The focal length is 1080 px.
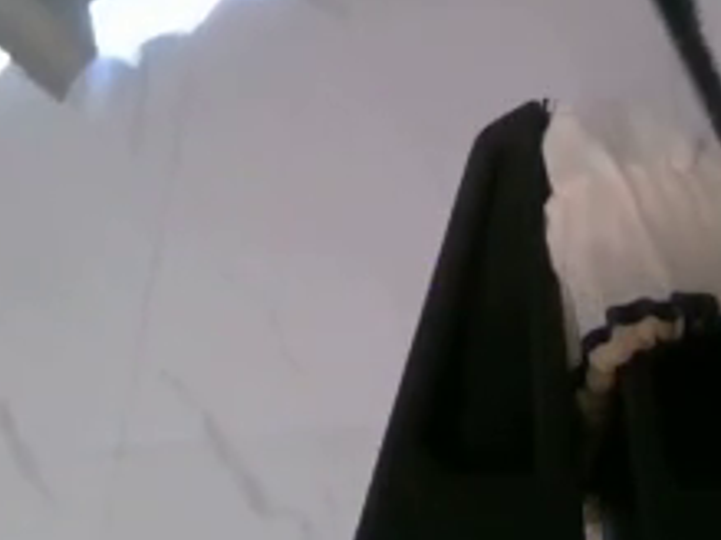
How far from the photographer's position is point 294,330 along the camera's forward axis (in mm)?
1462

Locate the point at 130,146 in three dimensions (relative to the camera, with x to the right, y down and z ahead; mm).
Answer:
(-367, -204, 1764)

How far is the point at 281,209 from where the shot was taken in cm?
156.1

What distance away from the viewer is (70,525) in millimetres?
1513

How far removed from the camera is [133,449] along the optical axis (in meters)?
1.52

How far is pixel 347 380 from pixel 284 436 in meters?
0.11

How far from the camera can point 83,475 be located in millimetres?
1538

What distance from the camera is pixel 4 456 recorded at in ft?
5.33

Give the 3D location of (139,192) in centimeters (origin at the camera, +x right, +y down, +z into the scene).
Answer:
(-34.0, -12.5, 171.4)

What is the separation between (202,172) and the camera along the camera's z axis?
1.66 meters

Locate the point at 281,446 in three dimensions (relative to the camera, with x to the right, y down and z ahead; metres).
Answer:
(-0.094, 0.221, 1.400)

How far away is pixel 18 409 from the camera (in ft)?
5.41

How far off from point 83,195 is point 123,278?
0.654 feet

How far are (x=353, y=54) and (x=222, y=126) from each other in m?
0.24

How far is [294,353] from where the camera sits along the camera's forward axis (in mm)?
1448

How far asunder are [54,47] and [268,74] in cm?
48.1
